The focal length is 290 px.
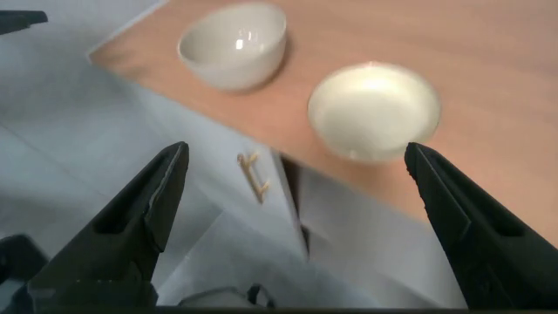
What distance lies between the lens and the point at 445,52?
38.4 centimetres

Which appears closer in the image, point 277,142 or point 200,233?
point 277,142

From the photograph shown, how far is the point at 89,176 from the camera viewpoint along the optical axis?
26.30 inches

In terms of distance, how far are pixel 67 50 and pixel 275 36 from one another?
41.5 centimetres

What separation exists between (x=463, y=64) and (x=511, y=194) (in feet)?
0.63

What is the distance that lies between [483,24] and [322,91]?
281mm

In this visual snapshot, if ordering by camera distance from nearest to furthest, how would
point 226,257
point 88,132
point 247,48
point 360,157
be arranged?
point 360,157, point 247,48, point 88,132, point 226,257

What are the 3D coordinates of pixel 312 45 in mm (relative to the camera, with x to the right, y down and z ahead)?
(54, -169, 435)

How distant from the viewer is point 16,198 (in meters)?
0.57

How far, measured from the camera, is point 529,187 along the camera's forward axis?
0.26 meters

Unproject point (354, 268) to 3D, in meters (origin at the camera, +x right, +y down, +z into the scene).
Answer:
(0.226, 0.328, 0.839)

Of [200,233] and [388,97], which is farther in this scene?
[200,233]

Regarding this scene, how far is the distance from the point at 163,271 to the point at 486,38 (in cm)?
111.0

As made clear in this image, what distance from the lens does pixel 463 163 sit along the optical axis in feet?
0.92

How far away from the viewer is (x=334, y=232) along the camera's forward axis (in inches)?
24.73

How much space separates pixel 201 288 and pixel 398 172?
948mm

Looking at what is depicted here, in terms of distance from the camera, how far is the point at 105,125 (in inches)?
25.31

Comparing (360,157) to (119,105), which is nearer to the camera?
(360,157)

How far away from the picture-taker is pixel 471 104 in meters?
0.32

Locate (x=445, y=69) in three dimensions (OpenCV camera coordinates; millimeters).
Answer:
(216, -112, 364)

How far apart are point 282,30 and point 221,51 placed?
0.408ft

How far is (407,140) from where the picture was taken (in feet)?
0.99

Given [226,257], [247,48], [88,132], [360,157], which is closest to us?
[360,157]
